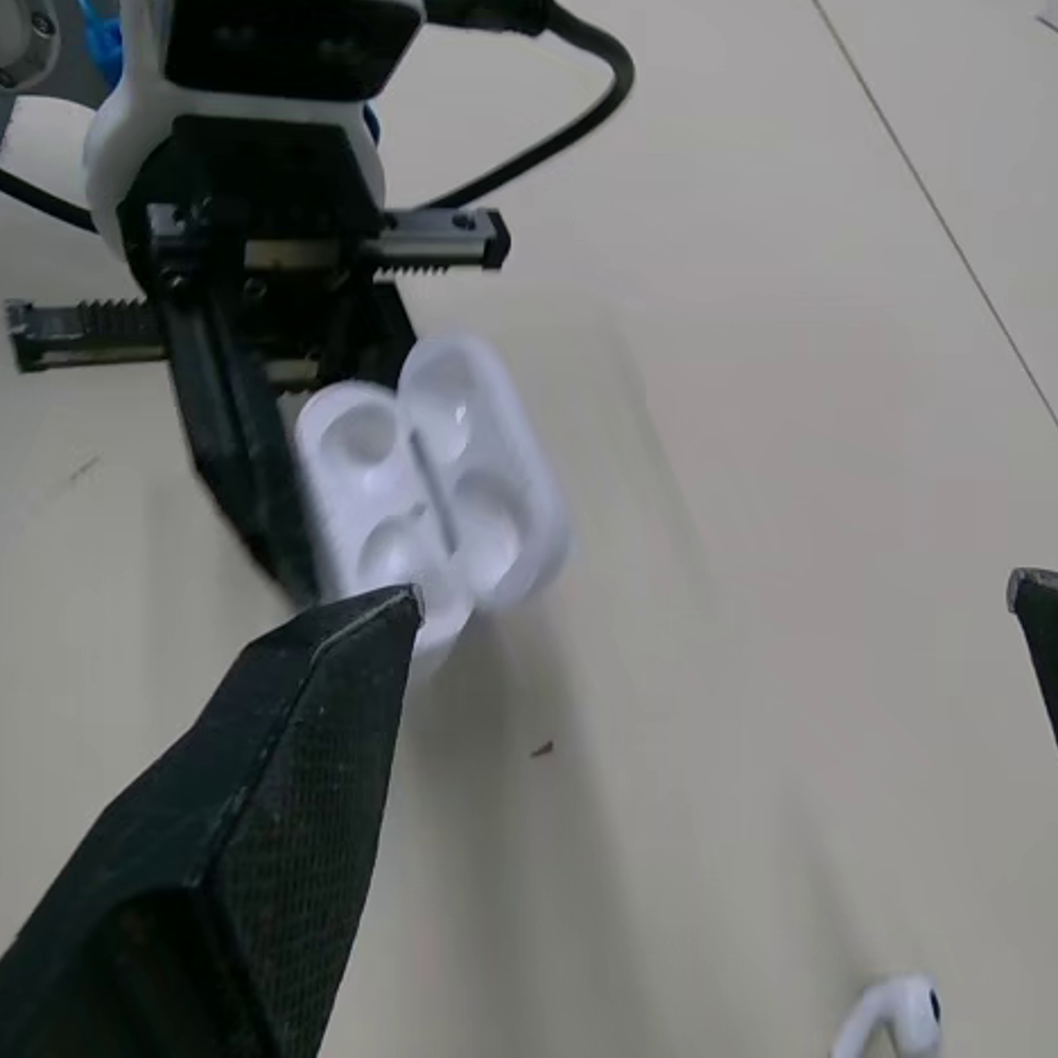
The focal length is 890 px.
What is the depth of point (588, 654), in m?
0.257
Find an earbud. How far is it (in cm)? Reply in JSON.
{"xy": [882, 1018], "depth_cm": 21.8}
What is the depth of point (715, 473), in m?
0.307
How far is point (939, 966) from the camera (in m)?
0.228
